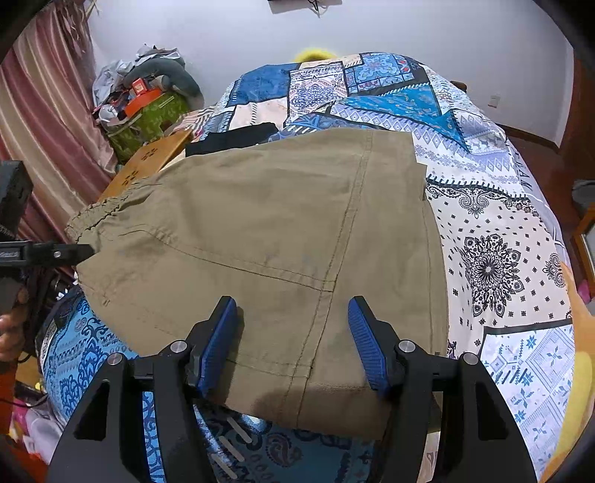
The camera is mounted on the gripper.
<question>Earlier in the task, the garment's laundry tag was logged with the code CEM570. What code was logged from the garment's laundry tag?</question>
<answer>The logged laundry tag code was CEM570.</answer>
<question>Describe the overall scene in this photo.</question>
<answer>A tan piece of clothing is spread out on a bed with blue and white patchwork bedding, with two black gripper fingers with blue pads in front of it. Striped curtains and a pile of assorted items are on the left, and a plain pale wall is behind the bed.</answer>
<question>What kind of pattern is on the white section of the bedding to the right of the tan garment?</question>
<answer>It has a black paisley and floral medallion design with small dots on white.</answer>
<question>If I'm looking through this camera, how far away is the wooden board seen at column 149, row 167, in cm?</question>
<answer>About 62.7 cm.</answer>
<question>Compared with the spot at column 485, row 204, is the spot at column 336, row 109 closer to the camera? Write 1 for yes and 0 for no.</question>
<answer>0</answer>
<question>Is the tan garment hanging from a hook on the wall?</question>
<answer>No, it's lying on the bed.</answer>
